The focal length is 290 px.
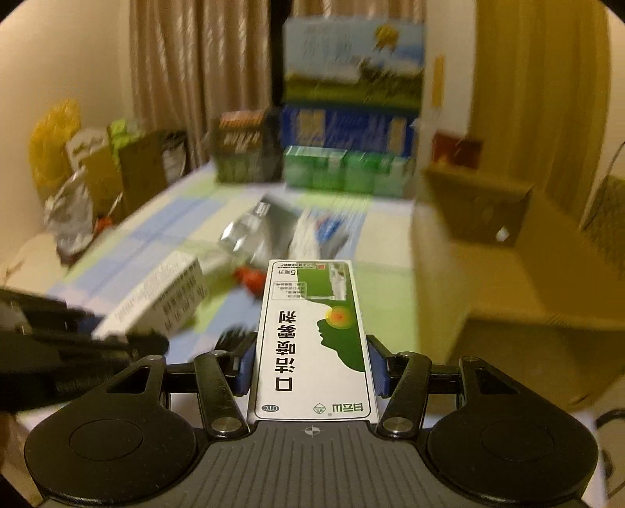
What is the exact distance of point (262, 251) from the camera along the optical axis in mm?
364

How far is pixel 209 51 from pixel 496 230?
5.134 feet

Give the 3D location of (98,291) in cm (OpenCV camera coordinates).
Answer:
(-30.2, 3.0, 34.8)

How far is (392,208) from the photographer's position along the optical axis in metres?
0.530

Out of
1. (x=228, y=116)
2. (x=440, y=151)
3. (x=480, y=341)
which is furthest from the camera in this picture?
(x=228, y=116)

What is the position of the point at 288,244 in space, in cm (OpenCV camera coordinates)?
(-2.6, -3.7, 40.6)

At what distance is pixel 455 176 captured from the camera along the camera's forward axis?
1.226ft

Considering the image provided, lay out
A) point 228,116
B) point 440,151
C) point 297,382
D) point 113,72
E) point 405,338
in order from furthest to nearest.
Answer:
point 113,72
point 228,116
point 440,151
point 405,338
point 297,382

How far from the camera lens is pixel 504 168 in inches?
24.22

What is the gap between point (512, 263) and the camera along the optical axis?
0.387 metres

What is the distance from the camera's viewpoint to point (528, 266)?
35.6cm

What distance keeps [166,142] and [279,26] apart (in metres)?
0.838

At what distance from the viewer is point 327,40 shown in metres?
0.407

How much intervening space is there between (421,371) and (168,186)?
1.516m

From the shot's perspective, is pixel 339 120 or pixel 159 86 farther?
pixel 159 86

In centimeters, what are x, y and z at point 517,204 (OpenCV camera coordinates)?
(32.7, -10.2, 36.6)

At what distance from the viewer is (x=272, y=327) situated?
0.115m

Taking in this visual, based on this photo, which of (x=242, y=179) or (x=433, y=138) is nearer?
(x=433, y=138)

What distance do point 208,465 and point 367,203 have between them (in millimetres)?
544

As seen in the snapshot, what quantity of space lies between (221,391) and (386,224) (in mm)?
453

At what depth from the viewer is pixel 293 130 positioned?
0.530 m

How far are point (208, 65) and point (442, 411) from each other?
1.694 metres

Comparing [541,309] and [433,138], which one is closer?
[541,309]
